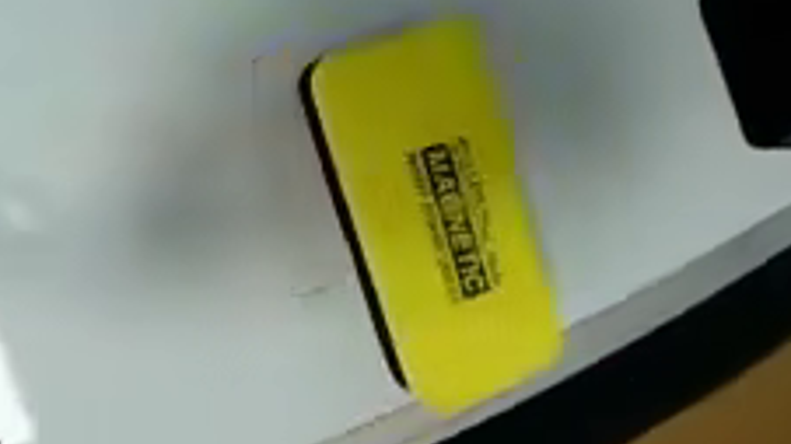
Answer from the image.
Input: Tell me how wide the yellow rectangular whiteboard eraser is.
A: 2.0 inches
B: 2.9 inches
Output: A
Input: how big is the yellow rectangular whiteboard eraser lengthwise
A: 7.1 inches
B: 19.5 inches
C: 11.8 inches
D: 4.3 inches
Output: D
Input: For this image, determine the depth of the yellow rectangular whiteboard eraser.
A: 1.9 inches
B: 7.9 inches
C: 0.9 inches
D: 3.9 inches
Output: B
